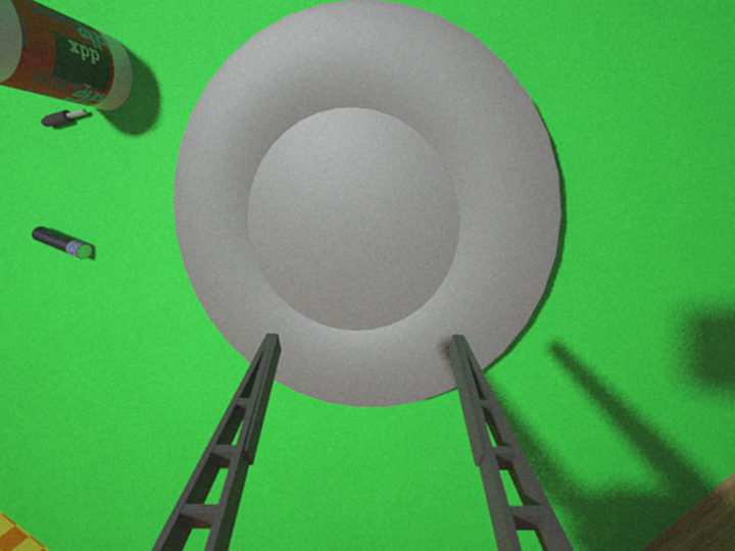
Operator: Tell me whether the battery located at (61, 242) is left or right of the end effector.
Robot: left
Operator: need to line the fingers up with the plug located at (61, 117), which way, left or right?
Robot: left
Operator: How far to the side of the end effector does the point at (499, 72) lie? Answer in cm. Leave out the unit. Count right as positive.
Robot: 7.5
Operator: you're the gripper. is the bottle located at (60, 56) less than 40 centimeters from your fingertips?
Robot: yes
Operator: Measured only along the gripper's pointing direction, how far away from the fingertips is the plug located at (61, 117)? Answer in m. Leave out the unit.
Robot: 0.213
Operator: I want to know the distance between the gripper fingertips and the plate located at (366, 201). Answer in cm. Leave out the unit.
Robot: 13.5
